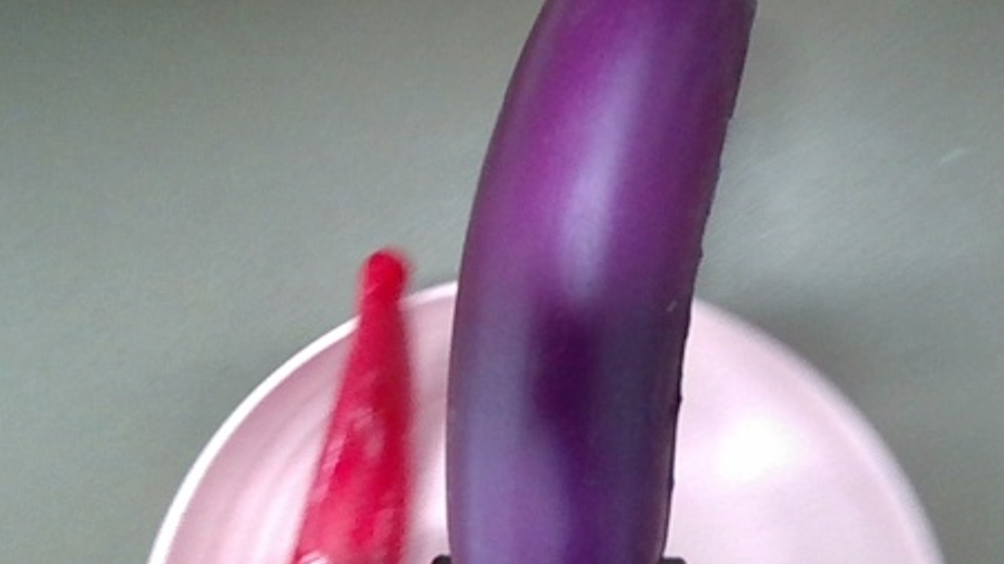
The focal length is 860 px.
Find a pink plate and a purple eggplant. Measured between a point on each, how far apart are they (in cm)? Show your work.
Pink plate: pixel (798, 531), depth ≈ 22.5 cm
Purple eggplant: pixel (583, 254), depth ≈ 11.5 cm
Gap in the image plane ≈ 8.7 cm
Depth gap = 22.5 − 11.5 = 11.0 cm
Distance = √(gap in the image plane² + depth gap²) = √(8.7² + 11.0²) = 14.0 cm
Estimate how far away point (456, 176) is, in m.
0.24
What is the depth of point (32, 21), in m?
0.24
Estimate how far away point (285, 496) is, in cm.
22.1
